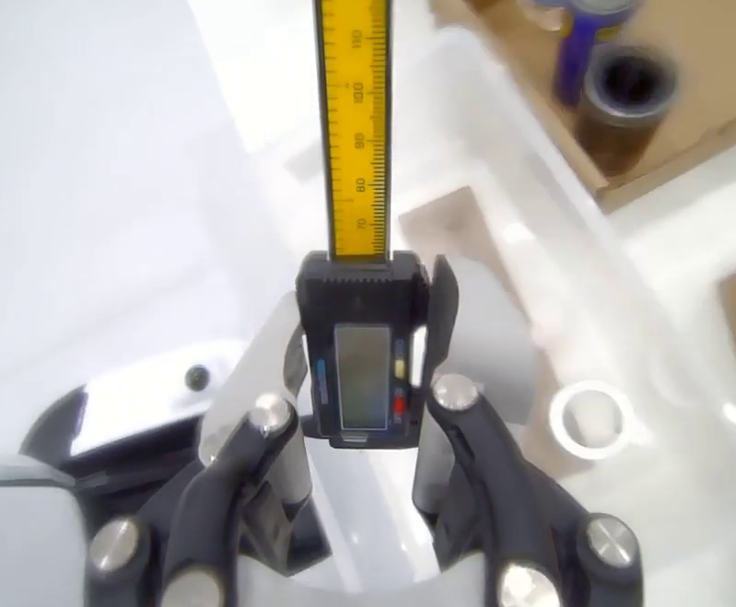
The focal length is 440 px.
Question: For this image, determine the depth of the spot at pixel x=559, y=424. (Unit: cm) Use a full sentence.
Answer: The spot at pixel x=559, y=424 is at a depth of 27.7 centimeters.

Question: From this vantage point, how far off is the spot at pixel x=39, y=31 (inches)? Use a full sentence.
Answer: The camera sees the spot at pixel x=39, y=31 at a depth of 67.2 inches.

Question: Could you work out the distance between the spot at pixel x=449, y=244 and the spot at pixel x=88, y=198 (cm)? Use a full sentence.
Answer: The Euclidean distance from the spot at pixel x=449, y=244 to the spot at pixel x=88, y=198 measures 150.8 centimeters.

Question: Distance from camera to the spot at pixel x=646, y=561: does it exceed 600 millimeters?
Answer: No

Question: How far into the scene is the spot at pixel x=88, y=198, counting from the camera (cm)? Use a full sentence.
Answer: Measured from the camera, the spot at pixel x=88, y=198 is 143.6 centimeters away.

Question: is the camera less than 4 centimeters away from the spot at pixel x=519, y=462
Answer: No

